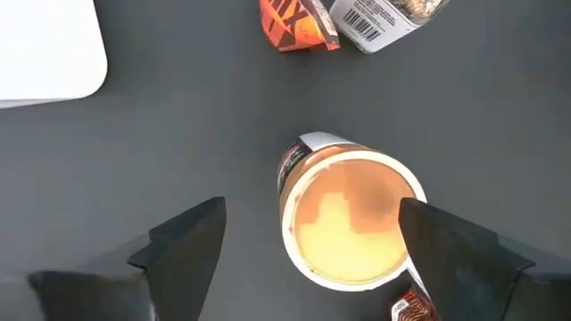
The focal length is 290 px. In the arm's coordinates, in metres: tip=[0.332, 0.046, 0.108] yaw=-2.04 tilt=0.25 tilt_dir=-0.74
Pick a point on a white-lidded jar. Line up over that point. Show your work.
White-lidded jar: pixel (345, 184)
Going straight down, the gripper lands at: (313, 212)
Gap right in the image ~ 0.013 m
Gap up in the image ~ 0.010 m
Image right, in the arm's axes = (cos(yaw), sin(yaw)) = (cos(-2.04), sin(-2.04)) = (-0.452, -0.892)
Image up, in the arm's axes = (-sin(yaw), cos(yaw)) = (0.892, -0.452)
Move = gap right * image right + gap up * image up = 0.013 * (-0.452, -0.892) + 0.010 * (0.892, -0.452) = (0.003, -0.016) m
Goal = tip + move = (0.332, 0.046) + (0.003, -0.016) = (0.335, 0.030) m
Length of the move = sqrt(0.003**2 + (-0.016)**2) = 0.016 m
Already lined up (within 0.02 m)? 0.016 < 0.02, so yes
